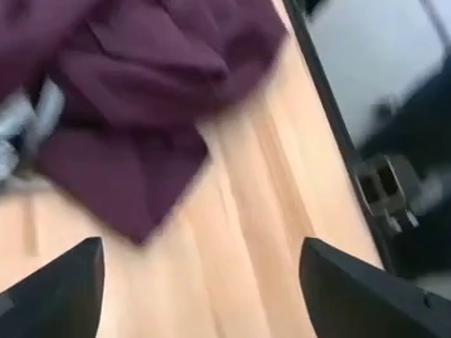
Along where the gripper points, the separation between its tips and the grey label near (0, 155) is 10.5 in.
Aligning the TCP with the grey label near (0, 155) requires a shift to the left.
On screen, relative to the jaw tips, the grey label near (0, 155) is higher.
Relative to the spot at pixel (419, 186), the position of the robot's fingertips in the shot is lower.
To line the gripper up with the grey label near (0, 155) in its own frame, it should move 6.4 in to the left and 1.9 in down.
